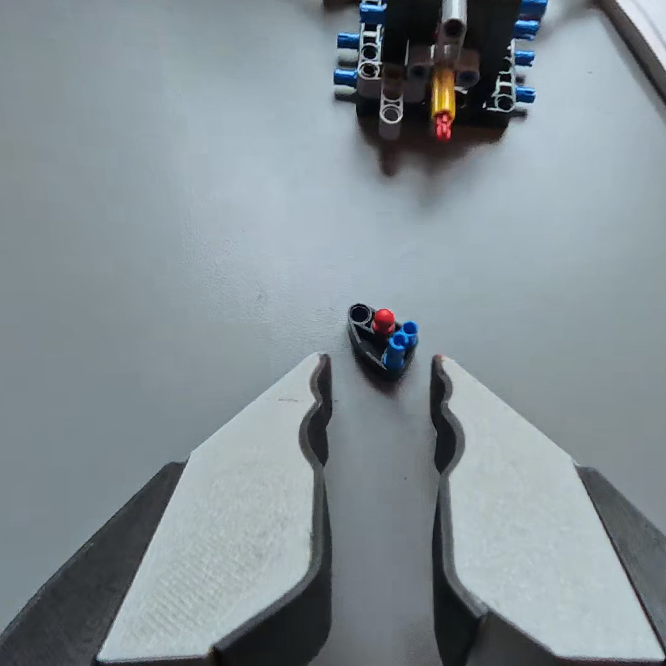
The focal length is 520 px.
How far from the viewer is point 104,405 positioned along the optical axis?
158mm

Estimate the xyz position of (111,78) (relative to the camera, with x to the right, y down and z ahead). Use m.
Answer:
(-0.075, -0.085, 0.207)

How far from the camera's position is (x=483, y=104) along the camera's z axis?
7.63 inches

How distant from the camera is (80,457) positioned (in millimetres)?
152

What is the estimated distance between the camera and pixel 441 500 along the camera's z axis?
8.4cm

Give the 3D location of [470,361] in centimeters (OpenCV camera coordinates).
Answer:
(4.4, 1.0, 16.1)

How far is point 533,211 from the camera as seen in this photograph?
0.183m

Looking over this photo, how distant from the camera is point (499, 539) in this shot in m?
0.073

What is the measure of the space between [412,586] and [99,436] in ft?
0.327

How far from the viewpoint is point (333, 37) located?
21.5 centimetres

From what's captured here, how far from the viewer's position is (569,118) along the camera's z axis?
19.9cm

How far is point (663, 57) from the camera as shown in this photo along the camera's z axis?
202 millimetres

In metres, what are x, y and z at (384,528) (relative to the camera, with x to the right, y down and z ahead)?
(0.015, 0.057, 0.141)
